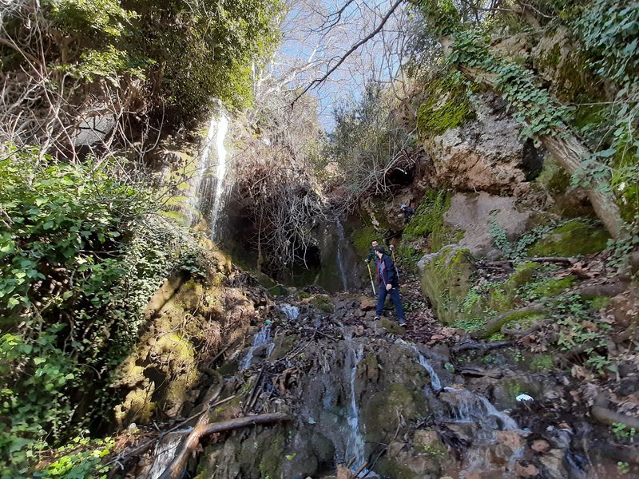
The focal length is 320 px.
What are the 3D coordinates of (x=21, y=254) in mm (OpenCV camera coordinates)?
(-3092, 154, 3277)

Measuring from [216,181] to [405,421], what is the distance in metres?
8.77

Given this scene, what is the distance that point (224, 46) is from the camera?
7.77 m

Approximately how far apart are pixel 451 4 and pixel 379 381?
25.3 ft

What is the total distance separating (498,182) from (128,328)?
8738 mm

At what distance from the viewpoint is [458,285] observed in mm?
6547

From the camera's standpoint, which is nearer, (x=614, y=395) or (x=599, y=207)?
(x=614, y=395)

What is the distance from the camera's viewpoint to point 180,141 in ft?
31.7

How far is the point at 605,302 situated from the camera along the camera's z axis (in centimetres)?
431

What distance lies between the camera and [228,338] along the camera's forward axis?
6.52 meters

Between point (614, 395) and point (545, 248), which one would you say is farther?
point (545, 248)

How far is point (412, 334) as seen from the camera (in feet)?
21.0

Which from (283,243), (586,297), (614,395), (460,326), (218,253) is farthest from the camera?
(283,243)

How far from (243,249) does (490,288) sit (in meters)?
8.18

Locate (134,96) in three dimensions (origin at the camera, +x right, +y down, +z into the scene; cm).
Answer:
(-475, -366, 810)

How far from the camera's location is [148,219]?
5.21m

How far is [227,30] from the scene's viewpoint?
752cm

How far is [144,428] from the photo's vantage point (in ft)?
15.6

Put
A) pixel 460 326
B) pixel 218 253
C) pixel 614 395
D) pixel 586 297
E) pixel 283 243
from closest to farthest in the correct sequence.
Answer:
pixel 614 395, pixel 586 297, pixel 460 326, pixel 218 253, pixel 283 243

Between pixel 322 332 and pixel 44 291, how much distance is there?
14.5ft

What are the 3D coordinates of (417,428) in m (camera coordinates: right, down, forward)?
(1.22, 2.36, 3.94)

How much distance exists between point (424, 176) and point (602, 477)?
938 cm

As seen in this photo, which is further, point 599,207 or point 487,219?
point 487,219
